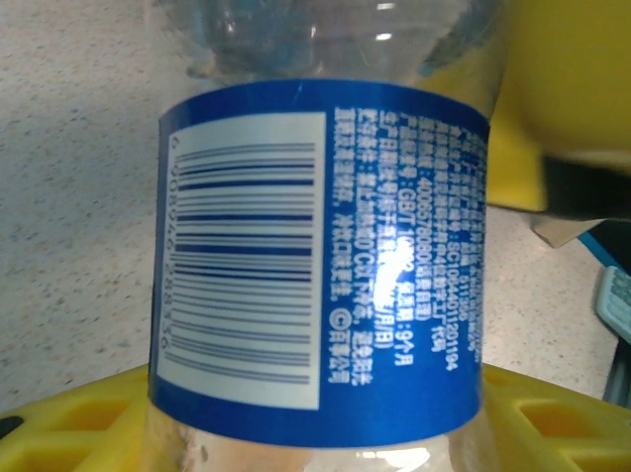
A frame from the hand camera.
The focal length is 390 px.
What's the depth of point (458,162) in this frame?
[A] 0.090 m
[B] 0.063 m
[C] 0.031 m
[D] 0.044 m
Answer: B
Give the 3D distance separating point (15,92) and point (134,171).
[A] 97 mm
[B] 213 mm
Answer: A
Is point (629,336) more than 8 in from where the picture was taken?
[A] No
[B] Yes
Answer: B
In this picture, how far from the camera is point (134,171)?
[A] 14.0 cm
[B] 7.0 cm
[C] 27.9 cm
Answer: C
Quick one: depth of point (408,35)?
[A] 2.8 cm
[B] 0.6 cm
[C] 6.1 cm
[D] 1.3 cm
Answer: C
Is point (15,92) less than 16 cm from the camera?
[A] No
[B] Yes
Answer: A
